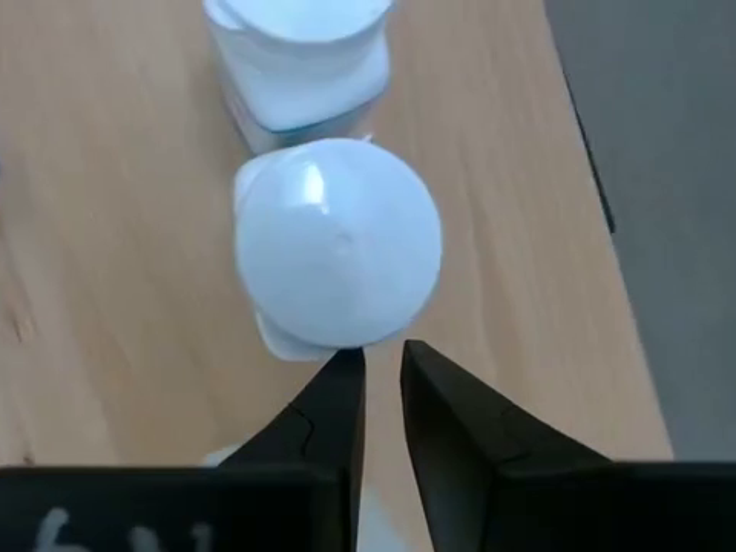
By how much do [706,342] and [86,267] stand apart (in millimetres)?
1463

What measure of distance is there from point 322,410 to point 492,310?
0.416 feet

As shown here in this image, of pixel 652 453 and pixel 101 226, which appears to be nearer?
pixel 652 453

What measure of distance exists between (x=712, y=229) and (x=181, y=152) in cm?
149.0

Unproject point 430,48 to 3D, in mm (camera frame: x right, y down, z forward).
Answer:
(22, -82, 181)

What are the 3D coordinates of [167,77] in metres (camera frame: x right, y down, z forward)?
(-0.067, -0.066, 0.161)

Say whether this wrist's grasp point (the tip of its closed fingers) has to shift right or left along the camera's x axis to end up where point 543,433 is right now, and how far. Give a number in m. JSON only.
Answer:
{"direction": "right", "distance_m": 0.020}

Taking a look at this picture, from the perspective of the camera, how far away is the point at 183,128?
6.40 inches

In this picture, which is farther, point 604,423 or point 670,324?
point 670,324

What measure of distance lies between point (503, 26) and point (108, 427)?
29.8 centimetres

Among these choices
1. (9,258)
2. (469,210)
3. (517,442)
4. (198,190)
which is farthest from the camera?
(9,258)

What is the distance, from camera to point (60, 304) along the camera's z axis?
0.287m

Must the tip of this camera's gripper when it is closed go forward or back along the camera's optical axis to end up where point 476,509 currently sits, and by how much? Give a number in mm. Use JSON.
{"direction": "back", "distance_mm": 44}

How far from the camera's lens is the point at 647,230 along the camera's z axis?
50.10 inches

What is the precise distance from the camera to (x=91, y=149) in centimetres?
29.2

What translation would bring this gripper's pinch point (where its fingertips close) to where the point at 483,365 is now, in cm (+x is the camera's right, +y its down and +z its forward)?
(3.9, 1.4, 7.7)

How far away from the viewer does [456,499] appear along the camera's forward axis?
73 mm

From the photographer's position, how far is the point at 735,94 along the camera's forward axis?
1.336 metres

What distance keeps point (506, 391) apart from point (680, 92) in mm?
1423

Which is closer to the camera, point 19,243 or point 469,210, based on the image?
point 469,210

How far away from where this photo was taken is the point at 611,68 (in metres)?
1.253

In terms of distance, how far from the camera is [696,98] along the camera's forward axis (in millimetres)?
1309

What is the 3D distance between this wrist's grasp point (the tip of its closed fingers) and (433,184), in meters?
0.092

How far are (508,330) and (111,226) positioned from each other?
24.0 centimetres

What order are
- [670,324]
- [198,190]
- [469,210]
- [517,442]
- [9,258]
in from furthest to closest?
[670,324], [9,258], [469,210], [198,190], [517,442]

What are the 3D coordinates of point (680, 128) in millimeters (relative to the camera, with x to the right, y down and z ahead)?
(784, -373, 1296)

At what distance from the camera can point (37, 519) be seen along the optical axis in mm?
34
